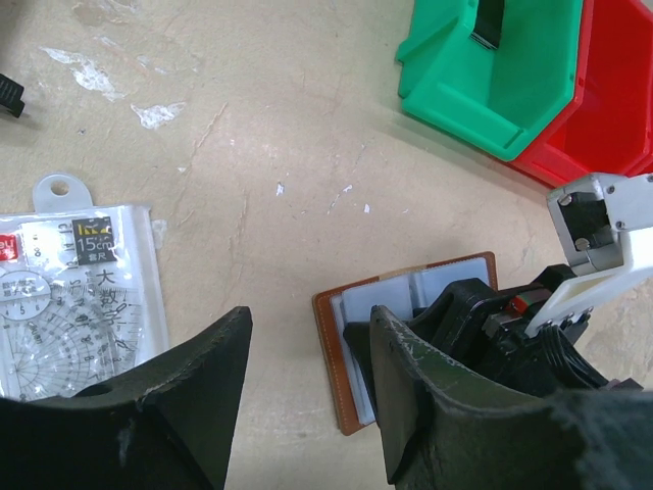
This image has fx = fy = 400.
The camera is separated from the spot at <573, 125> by 422 mm.
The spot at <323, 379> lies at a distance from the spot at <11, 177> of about 219 mm.
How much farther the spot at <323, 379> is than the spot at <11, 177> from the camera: 79 mm.
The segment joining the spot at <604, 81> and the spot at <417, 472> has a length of 478 mm.
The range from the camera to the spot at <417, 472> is 74 mm.
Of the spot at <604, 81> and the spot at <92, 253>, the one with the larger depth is the spot at <604, 81>.
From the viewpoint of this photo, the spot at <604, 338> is 451 mm away.
